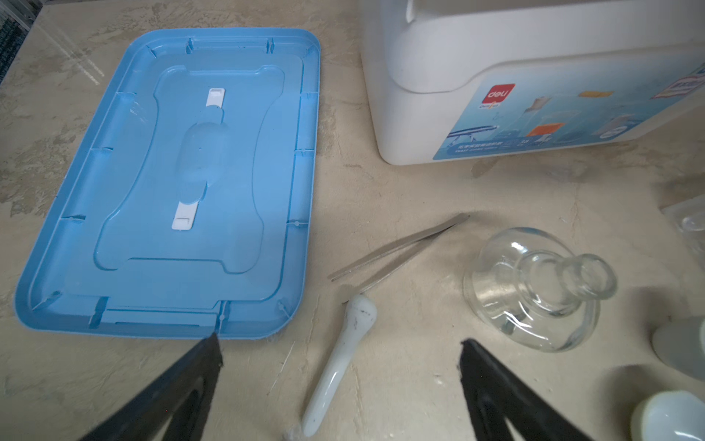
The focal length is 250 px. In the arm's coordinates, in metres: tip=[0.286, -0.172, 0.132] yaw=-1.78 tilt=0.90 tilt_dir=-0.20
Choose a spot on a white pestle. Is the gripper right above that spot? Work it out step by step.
White pestle: pixel (339, 366)
Going straight down, the gripper lands at: (337, 345)
Error right in the image ≈ 0.002 m
Error up in the image ≈ -0.013 m
Image right, in the arm's axes = (cos(yaw), sin(yaw)) = (cos(-1.78), sin(-1.78)) = (-0.208, -0.978)
Image up, in the arm's axes = (-sin(yaw), cos(yaw)) = (0.978, -0.208)
Move = error right × image right + error up × image up = 0.002 × (-0.208, -0.978) + (-0.013) × (0.978, -0.208) = (-0.013, 0.001) m
Target = tip + move = (0.286, -0.172) + (-0.013, 0.001) = (0.273, -0.171) m
Distance to move = √((-0.013)² + 0.001²) = 0.013 m
Lined up (within 0.02 m)? 0.013 < 0.02, so yes
